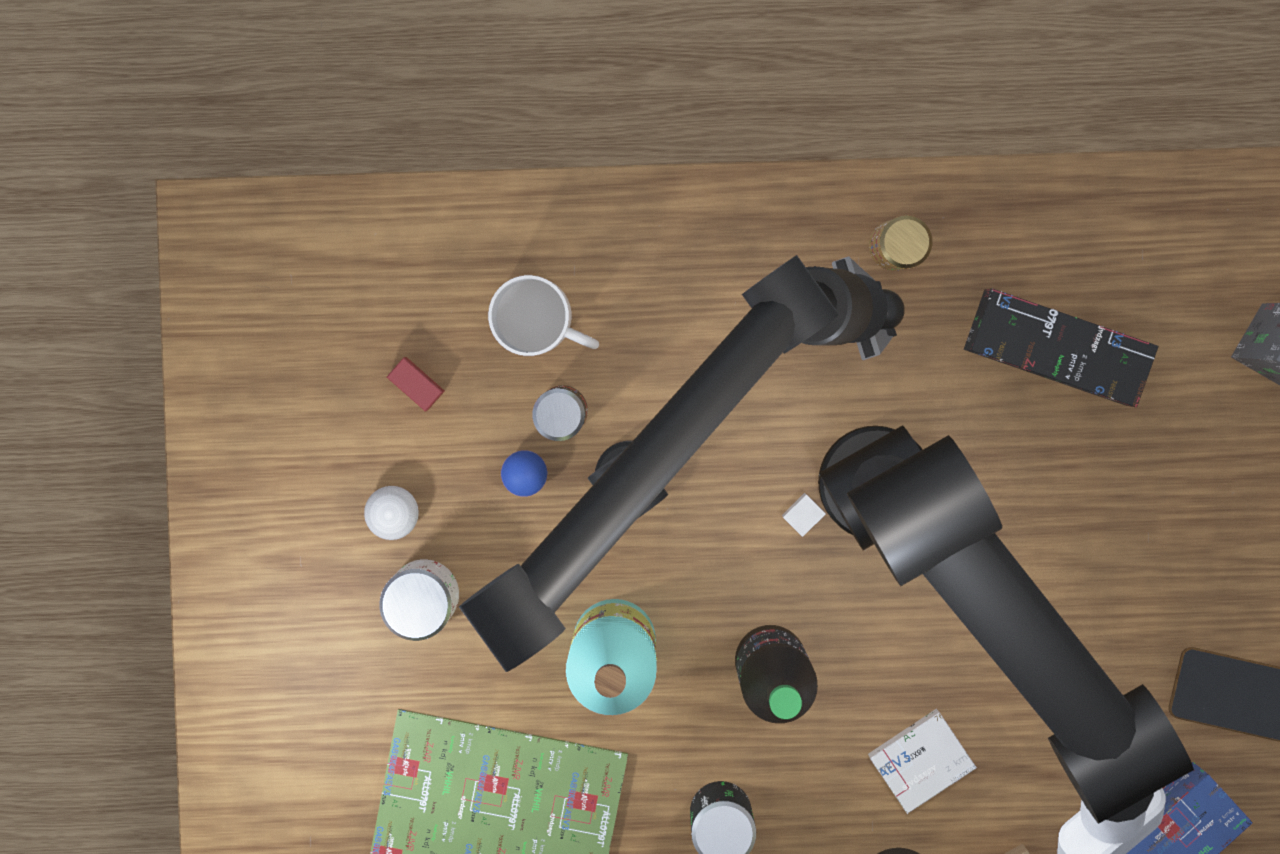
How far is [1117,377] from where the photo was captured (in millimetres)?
2608

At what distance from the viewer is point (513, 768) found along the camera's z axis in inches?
105.67

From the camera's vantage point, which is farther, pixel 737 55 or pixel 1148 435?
pixel 737 55

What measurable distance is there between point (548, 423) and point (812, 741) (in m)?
0.462

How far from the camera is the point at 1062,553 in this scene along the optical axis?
2.682 metres

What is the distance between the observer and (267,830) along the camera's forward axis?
2698 millimetres

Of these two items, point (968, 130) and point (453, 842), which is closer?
point (453, 842)

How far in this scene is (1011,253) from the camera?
2669 mm

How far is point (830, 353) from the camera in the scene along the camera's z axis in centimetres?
267.4

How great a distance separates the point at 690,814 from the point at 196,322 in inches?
29.05

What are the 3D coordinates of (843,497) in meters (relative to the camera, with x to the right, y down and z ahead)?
(0.205, 0.071, 2.542)

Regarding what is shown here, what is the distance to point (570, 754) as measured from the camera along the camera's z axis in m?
2.683

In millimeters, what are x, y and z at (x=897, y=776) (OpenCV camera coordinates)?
(272, 369, 2665)

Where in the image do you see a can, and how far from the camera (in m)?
[901, 243], 2.535 m

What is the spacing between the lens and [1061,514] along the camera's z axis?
268.1cm

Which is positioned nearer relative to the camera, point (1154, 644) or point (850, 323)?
point (850, 323)

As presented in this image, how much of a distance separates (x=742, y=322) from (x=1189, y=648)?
869mm

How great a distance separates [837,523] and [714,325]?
9.70 inches
